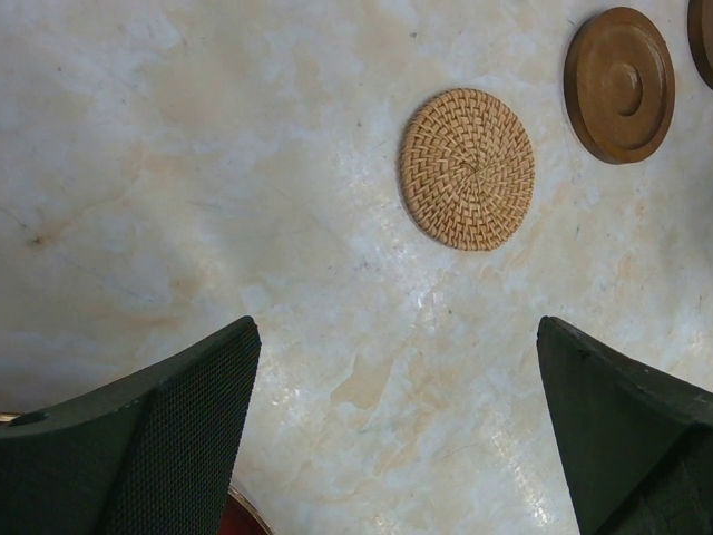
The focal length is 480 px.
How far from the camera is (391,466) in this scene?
0.288 m

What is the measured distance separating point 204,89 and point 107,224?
0.249 feet

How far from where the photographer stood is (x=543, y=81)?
12.36 inches

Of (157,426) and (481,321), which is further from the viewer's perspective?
(481,321)

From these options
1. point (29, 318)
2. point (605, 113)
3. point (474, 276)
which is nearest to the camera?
point (29, 318)

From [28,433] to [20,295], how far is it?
17.6 cm

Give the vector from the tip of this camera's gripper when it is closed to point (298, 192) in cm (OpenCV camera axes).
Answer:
(-4.3, -5.8, 10.5)

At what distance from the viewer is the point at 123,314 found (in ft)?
0.742

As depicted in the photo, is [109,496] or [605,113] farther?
[605,113]

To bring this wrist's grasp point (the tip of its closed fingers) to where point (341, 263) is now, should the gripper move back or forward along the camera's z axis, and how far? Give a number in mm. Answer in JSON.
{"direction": "forward", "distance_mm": 117}

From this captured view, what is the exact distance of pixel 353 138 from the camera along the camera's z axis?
0.264 meters

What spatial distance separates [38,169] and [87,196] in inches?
0.79

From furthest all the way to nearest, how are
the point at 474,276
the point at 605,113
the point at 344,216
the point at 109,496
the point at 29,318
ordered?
the point at 605,113
the point at 474,276
the point at 344,216
the point at 29,318
the point at 109,496

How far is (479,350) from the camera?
308 millimetres

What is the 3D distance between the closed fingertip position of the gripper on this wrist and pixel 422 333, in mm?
146

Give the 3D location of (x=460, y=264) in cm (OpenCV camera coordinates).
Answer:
(6.6, -0.2, 29.8)

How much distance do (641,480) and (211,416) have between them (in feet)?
0.295

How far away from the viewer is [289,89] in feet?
0.813

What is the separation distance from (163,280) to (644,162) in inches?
13.93

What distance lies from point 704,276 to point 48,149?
48.4 centimetres

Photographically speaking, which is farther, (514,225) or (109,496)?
(514,225)

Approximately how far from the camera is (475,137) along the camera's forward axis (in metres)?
0.288

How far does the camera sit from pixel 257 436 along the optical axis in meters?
0.254

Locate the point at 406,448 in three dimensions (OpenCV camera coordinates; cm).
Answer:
(3.1, 11.0, 29.1)

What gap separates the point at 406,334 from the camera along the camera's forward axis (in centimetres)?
28.5

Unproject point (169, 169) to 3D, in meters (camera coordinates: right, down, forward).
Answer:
(-0.085, -0.045, 0.229)

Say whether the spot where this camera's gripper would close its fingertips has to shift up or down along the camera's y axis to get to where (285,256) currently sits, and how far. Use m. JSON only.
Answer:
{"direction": "up", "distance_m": 0.025}
